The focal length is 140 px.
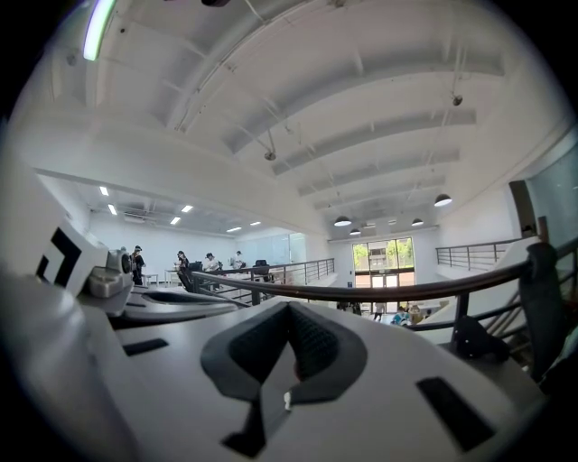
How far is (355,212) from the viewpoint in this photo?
21.462 feet

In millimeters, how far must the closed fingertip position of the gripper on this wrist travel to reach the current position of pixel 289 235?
6065

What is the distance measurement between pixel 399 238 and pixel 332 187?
4.495 meters

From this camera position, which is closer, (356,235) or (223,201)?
(223,201)

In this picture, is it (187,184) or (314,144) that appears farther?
(314,144)

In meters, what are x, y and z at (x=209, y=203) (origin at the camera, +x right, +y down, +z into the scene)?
(-1.524, -0.612, 2.322)

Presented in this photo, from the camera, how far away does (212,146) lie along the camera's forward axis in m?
2.334

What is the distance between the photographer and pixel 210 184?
237.5 cm

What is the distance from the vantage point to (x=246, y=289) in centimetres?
116.4

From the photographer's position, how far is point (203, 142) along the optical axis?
2.159 metres

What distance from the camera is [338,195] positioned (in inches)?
201.06

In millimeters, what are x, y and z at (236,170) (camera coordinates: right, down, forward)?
(-1273, -1556, 2924)

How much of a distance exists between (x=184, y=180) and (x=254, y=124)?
5.667ft

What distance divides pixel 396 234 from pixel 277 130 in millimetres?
6721

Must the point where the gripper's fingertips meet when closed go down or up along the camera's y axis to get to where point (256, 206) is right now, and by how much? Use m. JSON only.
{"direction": "up", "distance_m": 0.817}

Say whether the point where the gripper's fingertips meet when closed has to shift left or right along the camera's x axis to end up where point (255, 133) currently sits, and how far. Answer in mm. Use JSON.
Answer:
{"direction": "left", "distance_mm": 699}

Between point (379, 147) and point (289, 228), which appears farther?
point (289, 228)

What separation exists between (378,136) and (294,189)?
334.9 centimetres

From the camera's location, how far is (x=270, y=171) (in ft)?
12.807

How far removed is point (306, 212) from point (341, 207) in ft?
5.941

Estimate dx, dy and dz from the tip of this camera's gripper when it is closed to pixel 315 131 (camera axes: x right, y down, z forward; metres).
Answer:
(0.583, -2.427, 2.526)

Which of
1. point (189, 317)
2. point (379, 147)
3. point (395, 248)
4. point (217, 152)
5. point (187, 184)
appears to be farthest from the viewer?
point (395, 248)

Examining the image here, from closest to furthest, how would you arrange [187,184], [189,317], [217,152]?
[189,317]
[187,184]
[217,152]

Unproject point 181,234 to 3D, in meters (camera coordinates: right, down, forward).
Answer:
(-5.169, -0.088, 5.558)

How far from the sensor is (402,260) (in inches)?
222.21

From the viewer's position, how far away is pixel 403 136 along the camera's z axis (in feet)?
7.914

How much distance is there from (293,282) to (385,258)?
4820 mm
